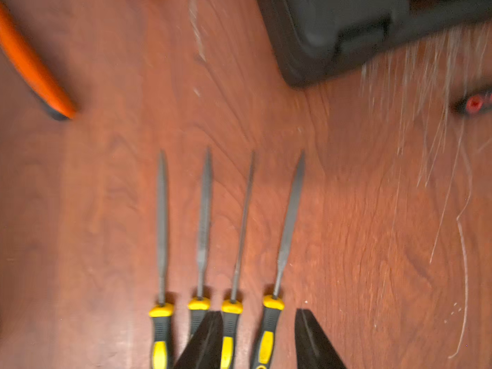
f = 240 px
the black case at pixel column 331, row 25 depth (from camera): 13.4cm
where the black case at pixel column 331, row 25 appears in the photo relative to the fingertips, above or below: above
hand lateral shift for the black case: 3.7cm to the right
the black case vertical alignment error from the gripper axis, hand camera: 10.8cm up
